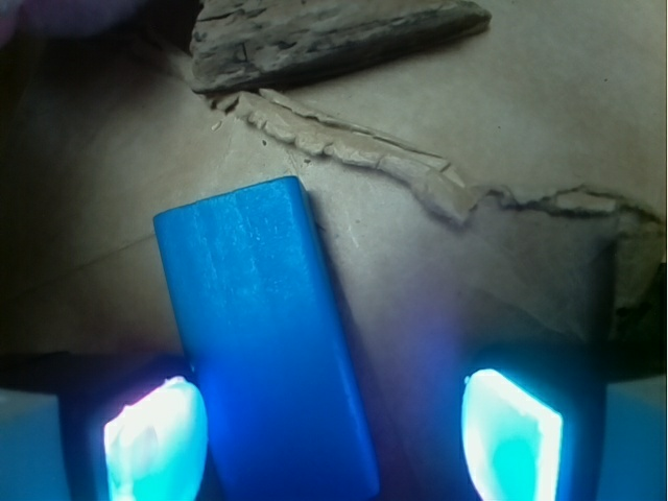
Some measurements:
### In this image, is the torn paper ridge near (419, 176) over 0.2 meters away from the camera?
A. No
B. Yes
A.

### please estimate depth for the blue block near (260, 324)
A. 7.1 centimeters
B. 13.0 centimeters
A.

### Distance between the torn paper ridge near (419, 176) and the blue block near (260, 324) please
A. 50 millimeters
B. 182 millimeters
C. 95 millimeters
A.

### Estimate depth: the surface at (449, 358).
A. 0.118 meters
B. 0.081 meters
B.

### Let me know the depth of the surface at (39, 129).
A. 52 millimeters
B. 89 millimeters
B.

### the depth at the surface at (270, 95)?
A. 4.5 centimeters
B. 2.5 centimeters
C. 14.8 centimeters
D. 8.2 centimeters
D.

